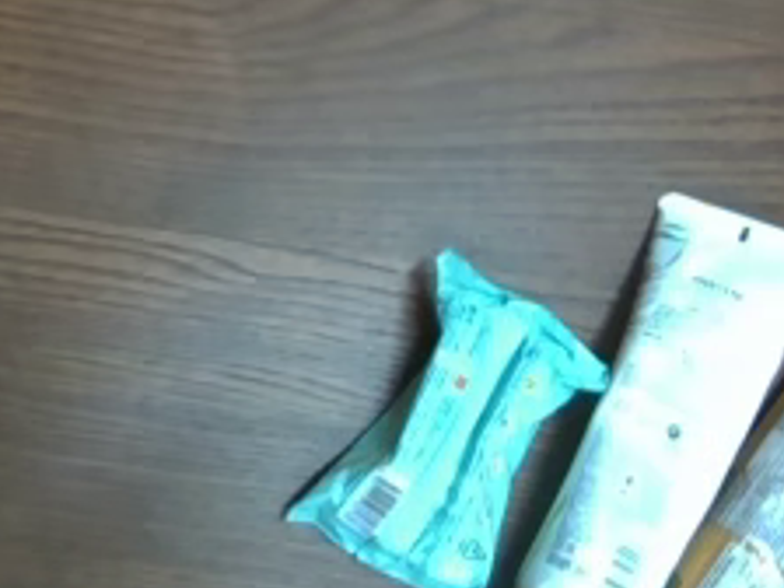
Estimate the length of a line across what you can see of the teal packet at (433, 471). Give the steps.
True size ≈ 11.9 cm
Opposite edges: (377, 568), (531, 306)
Apparent size = √((531 − 377)² + (568 − 306)²) = 304 px
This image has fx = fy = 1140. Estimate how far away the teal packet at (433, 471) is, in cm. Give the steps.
Depth = focal length × true size ÷ apparent size = 1140 × 11.9 ÷ 304 = 44.6 cm
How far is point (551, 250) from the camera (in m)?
0.490
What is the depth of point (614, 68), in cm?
50.3
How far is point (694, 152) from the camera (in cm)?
50.2
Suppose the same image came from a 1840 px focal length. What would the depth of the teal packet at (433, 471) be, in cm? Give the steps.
Depth = focal length × true size ÷ apparent size = 1840 × 11.9 ÷ 304 = 72.0 cm
